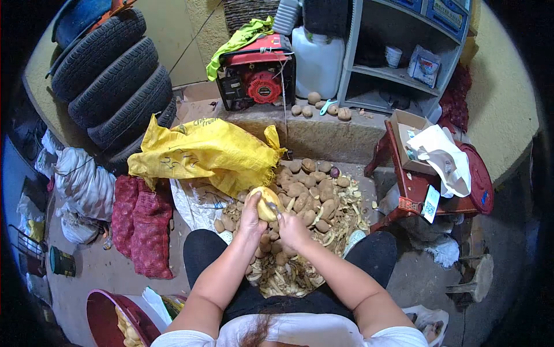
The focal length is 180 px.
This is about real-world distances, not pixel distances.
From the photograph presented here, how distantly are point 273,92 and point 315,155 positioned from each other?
44.9cm

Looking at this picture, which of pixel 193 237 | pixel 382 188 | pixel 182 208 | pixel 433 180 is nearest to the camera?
pixel 193 237

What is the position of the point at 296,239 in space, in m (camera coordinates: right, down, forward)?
(0.049, 0.141, 0.379)

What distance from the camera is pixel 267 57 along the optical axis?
595 millimetres

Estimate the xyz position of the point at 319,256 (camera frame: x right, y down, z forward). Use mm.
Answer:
(97, 174, 349)

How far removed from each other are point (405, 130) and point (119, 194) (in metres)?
1.68

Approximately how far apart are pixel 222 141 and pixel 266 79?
1.155 ft

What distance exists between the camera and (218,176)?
83.4 cm

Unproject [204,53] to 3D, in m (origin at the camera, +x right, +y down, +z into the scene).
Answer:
(-0.481, -0.844, 0.942)

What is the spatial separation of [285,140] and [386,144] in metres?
0.53

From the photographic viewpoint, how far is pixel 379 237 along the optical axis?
38.8cm

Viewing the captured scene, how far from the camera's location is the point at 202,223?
830 mm

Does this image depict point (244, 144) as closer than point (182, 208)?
Yes

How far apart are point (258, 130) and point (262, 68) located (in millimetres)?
319

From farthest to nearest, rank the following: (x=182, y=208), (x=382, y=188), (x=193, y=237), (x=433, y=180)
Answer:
(x=382, y=188) > (x=182, y=208) > (x=433, y=180) > (x=193, y=237)

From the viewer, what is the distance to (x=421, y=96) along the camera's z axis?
746 millimetres

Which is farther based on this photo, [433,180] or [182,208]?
[182,208]

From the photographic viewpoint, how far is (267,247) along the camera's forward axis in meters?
0.75

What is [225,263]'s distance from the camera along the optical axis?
0.34 meters

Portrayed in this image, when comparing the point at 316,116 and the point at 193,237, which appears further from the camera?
the point at 316,116

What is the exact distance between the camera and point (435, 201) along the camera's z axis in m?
0.46

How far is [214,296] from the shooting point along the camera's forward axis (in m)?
0.29

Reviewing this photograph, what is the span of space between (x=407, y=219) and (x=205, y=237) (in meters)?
0.96
